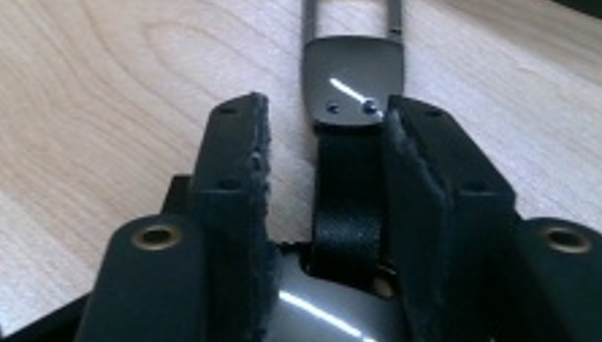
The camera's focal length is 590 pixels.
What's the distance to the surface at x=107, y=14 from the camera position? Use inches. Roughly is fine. 5 inches, roughly.
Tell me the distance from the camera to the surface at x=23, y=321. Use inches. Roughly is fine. It's roughly 4 inches from the lens.
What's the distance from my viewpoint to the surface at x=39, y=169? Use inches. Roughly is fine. Somewhere near 5 inches.
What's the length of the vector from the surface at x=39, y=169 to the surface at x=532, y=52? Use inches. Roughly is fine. 4 inches
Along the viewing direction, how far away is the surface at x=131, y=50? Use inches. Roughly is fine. Close to 5 inches.
